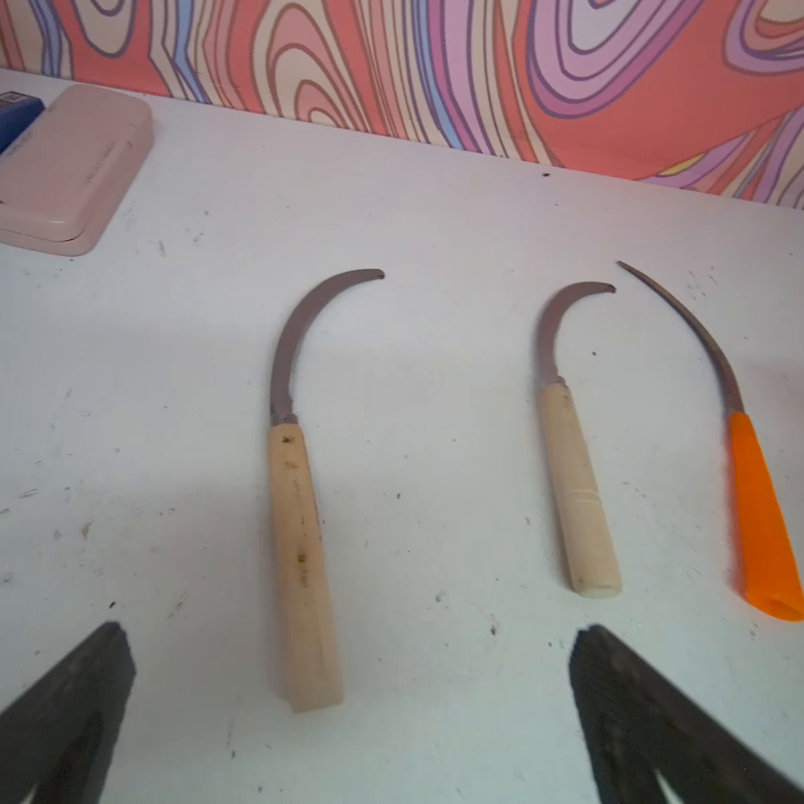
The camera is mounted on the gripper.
Toward the orange handle, the dark blade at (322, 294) must move in the image in this vertical direction: down.
The gripper is, relative to the orange handle in this image, on the left.
Best lateral move for the gripper to line up with the dark blade: left.
